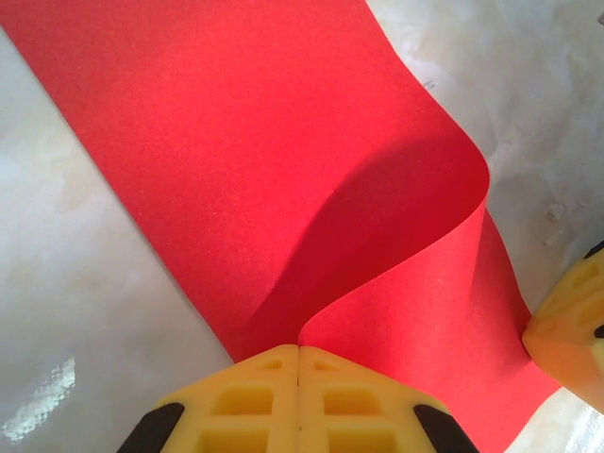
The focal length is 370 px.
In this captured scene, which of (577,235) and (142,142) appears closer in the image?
(142,142)

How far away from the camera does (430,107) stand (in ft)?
0.398

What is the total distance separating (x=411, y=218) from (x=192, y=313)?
0.072 meters

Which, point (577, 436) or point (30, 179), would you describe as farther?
point (577, 436)

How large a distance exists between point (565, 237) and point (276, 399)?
0.133m

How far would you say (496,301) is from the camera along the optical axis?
5.00 inches

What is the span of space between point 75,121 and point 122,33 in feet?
0.084

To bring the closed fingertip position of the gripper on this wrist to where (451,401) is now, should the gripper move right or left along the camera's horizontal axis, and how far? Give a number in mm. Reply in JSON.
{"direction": "right", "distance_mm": 50}

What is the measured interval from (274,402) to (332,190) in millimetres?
64

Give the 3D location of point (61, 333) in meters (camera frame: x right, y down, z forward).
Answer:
(-0.058, 0.026, 0.091)

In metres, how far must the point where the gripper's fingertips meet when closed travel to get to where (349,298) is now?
0.025

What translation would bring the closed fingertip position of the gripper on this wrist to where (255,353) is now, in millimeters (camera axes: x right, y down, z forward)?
(-12, 0, 10)

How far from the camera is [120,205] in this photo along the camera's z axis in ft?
0.314

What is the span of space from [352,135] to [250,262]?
0.162 feet

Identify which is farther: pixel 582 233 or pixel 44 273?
pixel 582 233

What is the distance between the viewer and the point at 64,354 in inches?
3.60

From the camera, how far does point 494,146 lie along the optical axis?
0.132m

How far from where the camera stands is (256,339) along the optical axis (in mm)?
104

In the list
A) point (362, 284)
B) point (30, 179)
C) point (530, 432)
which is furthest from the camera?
point (530, 432)

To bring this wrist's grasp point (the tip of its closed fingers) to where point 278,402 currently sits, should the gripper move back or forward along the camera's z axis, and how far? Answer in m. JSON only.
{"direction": "back", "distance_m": 0.029}

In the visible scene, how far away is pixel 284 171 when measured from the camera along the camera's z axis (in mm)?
107

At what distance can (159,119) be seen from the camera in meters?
0.097

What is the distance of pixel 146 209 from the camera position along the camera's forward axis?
0.316ft

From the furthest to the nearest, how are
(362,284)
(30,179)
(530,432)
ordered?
(530,432), (362,284), (30,179)

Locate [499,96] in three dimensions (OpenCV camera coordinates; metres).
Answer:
(0.073, -0.048, 0.133)

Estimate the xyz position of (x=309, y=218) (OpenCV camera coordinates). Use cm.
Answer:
(0.4, -0.3, 10.9)
